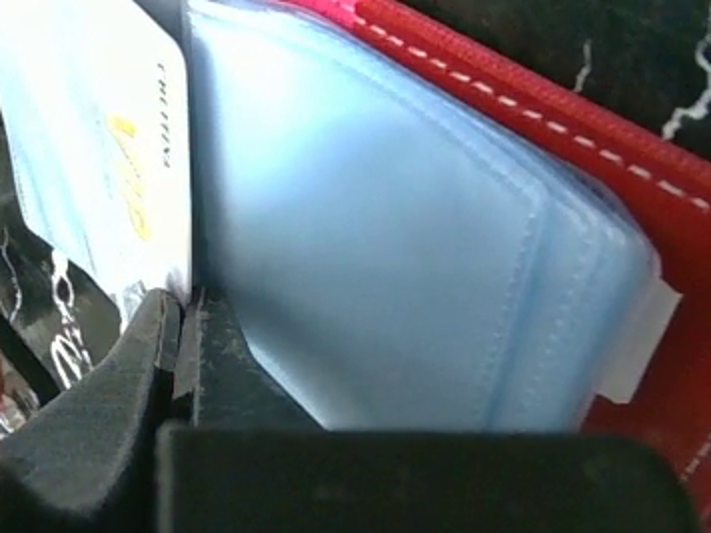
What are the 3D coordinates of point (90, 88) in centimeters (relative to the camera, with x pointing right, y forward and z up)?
(-4.3, 13.6, 2.9)

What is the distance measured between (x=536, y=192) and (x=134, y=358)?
0.166ft

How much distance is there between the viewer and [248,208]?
0.124 metres

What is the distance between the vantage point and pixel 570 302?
9.3cm

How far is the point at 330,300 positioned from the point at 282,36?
1.45 inches

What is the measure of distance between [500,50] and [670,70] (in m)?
0.018

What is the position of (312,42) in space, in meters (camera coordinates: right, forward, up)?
(-0.005, 0.103, 0.027)

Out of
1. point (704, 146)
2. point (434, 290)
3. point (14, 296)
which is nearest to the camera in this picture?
point (704, 146)

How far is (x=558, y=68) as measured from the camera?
91mm

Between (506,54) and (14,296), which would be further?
(14,296)

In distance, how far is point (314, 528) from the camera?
3.2 centimetres

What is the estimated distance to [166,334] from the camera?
115mm

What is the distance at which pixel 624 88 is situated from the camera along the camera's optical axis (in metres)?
0.087

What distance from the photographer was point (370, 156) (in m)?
0.104

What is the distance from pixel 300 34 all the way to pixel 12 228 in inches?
7.10

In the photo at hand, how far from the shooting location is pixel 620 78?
0.284 feet

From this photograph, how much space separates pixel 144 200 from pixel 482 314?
63 millimetres

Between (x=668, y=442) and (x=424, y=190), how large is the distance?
0.038 m

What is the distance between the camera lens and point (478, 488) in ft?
0.111

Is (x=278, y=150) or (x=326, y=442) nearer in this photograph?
(x=326, y=442)

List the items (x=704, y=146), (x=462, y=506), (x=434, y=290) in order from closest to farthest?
(x=462, y=506)
(x=704, y=146)
(x=434, y=290)

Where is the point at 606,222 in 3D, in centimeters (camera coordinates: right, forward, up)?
(2.4, 8.8, 0.4)

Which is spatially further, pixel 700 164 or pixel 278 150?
pixel 278 150
